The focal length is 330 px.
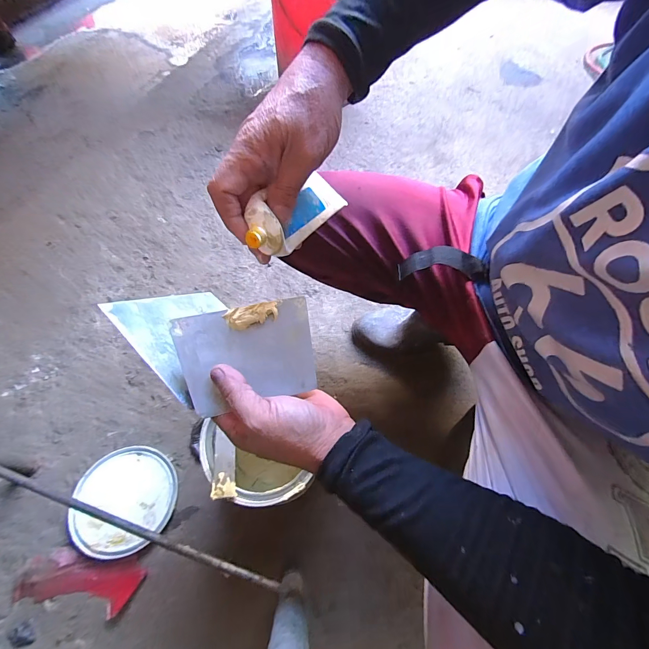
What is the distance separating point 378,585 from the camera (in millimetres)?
496

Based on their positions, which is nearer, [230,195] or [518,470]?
[230,195]

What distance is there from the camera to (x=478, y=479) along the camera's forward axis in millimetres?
318

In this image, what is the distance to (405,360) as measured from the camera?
2.175ft

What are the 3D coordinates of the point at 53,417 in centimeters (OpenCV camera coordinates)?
(-48.3, 16.5, 58.1)

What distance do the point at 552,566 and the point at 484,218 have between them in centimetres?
35.9

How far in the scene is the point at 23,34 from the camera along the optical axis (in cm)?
148.3

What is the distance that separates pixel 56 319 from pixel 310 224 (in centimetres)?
66.1

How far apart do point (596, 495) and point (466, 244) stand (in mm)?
275

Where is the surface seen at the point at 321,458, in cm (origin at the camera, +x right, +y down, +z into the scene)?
(-0.2, 9.9, 24.0)

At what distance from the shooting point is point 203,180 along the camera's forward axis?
0.902m

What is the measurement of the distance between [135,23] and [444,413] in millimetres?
2600

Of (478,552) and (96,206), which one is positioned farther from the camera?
(96,206)

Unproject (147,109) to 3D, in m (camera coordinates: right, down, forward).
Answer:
(-0.579, -0.702, 1.064)

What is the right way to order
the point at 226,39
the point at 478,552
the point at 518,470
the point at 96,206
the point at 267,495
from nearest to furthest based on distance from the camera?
the point at 478,552 < the point at 518,470 < the point at 267,495 < the point at 96,206 < the point at 226,39

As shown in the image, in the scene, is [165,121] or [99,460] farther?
[165,121]

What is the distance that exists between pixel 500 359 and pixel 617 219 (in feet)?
0.686

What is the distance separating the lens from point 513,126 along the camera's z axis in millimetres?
1140

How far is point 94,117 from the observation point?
117.0cm

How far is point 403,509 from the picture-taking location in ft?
0.744

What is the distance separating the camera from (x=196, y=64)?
1.219 metres

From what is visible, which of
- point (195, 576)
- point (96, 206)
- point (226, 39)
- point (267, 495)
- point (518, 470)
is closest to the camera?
point (518, 470)

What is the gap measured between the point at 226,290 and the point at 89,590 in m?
0.542
